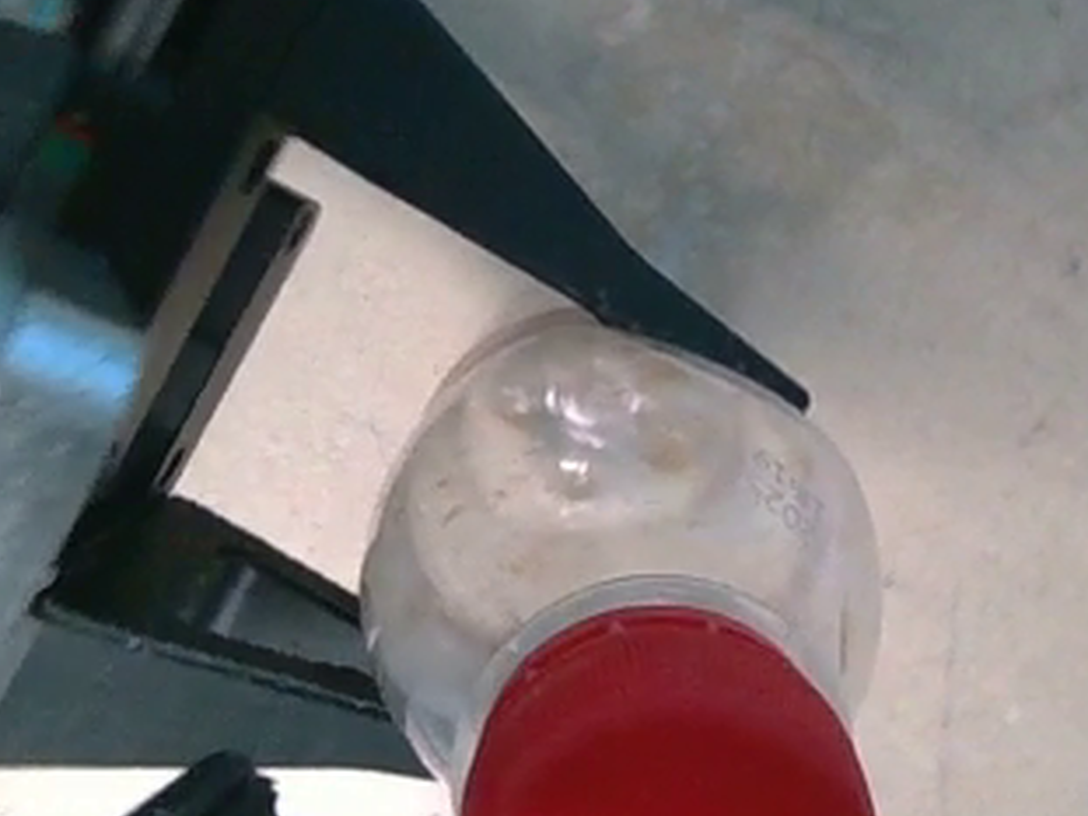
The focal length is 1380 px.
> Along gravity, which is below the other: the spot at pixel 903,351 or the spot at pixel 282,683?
The spot at pixel 903,351.
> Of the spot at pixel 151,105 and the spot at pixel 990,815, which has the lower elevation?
The spot at pixel 990,815.
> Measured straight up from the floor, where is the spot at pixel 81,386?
About 245 mm.
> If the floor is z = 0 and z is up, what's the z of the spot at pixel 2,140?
About 243 mm.
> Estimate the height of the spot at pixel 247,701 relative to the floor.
About 174 mm.
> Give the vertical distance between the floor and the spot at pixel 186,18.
About 191 mm.
